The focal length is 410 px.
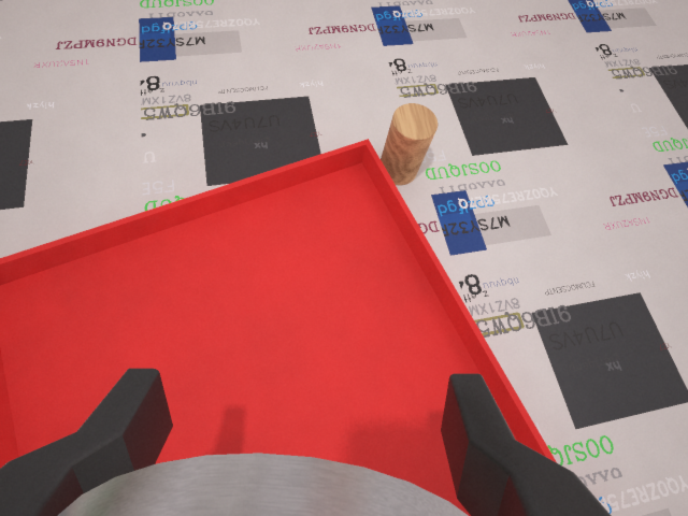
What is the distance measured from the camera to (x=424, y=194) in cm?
30.1

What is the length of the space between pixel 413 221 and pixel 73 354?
21.4 centimetres

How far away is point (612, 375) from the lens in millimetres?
261

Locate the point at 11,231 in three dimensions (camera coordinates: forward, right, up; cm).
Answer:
(26.1, -21.1, 1.7)

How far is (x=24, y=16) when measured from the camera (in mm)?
331

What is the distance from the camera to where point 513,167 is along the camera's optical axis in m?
0.318

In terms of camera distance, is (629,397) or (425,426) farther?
(629,397)

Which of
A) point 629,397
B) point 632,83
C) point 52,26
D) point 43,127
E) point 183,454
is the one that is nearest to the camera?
point 183,454

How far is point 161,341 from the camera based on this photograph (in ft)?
0.789

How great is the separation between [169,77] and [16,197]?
0.137 meters

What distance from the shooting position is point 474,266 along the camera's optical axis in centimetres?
28.2

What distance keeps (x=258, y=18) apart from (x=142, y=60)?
0.104m

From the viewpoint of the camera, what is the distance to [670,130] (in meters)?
0.349

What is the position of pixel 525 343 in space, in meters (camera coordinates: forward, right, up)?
(0.264, 0.116, -0.055)

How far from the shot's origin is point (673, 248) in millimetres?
303

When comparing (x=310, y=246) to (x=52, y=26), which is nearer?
(x=310, y=246)

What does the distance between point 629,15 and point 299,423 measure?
0.483 m
